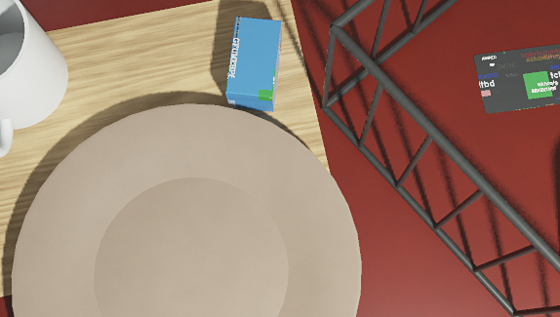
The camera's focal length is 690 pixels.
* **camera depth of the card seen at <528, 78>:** 0.58 meters
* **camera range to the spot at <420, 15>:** 0.56 meters
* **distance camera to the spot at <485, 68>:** 0.59 meters
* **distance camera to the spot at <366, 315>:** 0.54 meters
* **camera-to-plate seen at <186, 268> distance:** 0.55 meters
